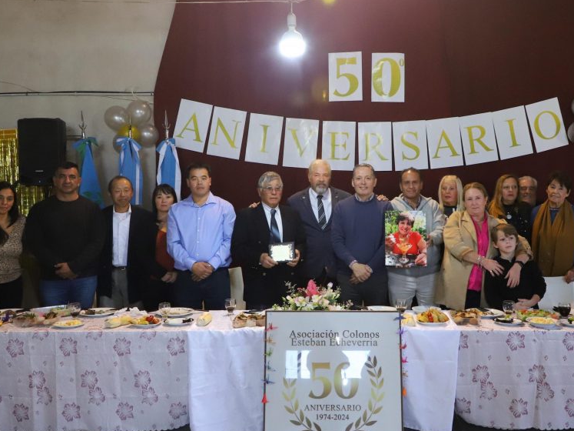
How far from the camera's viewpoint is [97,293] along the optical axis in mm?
4766

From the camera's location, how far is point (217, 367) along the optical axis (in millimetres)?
3385

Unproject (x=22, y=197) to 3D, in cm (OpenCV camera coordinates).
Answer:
(-252, -17, 569)

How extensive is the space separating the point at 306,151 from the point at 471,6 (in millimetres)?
2233

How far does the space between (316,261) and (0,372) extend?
2251 mm

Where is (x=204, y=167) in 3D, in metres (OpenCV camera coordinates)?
(-0.62, -0.36, 4.45)

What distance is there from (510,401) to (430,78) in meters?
3.50

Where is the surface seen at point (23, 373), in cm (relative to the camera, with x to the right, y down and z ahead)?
(-153, 92, 344)

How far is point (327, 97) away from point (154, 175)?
198cm

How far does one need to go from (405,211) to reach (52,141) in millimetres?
3389

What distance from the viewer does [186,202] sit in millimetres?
4460

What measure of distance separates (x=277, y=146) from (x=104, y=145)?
72.3 inches

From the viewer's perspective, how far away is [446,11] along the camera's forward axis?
19.1 ft

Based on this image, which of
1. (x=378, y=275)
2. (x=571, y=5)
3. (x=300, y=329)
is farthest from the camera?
(x=571, y=5)

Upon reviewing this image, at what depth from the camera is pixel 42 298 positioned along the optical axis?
4.52 metres

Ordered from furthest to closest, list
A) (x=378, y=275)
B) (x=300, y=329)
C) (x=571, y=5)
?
(x=571, y=5) > (x=378, y=275) > (x=300, y=329)

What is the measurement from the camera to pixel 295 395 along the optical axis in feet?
10.5

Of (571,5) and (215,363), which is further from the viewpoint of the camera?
(571,5)

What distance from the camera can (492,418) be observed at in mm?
3319

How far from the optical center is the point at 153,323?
3.48 meters

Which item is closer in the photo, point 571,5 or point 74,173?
point 74,173

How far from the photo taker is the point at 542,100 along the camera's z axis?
224 inches

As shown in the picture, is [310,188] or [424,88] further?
[424,88]
